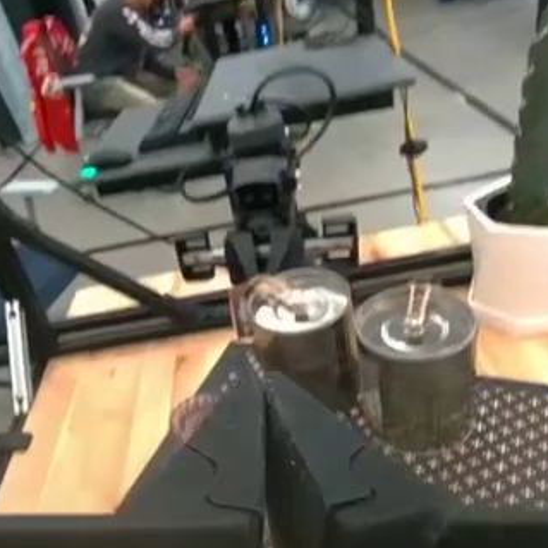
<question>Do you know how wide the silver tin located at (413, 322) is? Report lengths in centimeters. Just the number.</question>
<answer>6.5</answer>
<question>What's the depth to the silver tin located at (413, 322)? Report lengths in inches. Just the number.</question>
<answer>14.3</answer>
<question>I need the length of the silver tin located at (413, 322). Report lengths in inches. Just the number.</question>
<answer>4.4</answer>
